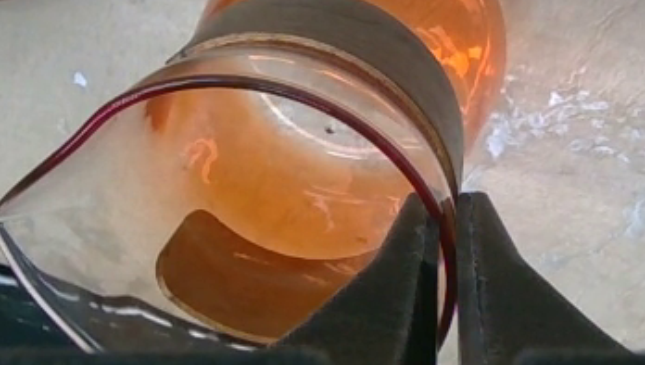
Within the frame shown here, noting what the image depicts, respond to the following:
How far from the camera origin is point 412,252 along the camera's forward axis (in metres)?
0.110

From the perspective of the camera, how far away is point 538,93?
26.3cm

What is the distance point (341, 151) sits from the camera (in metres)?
0.178

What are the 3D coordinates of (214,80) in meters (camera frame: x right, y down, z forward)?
(-0.017, -0.016, 0.131)

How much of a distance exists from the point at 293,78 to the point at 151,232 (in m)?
0.053

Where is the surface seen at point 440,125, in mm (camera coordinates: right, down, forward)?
(22, -11, 149)

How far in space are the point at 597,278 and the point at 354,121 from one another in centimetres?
18.7

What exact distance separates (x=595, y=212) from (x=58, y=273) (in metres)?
0.186

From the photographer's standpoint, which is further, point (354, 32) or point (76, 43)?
point (76, 43)

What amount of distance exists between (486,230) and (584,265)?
0.186 meters

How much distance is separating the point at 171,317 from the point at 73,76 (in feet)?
0.590

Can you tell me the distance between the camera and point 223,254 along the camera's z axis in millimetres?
176

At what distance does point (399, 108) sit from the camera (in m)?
0.140

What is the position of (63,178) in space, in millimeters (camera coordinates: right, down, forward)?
(-45, -1, 151)

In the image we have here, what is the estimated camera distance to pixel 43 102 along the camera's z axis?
33.2cm

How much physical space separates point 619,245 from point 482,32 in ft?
0.318

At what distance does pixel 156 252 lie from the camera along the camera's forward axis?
17.0 cm

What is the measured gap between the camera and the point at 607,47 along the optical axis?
0.249 m

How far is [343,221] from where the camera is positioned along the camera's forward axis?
17.6 centimetres
